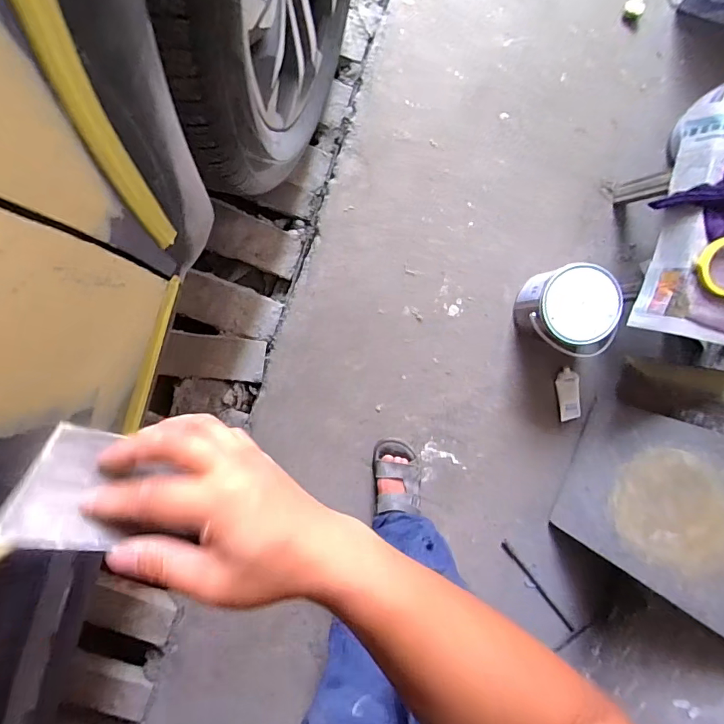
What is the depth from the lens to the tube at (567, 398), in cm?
99.8
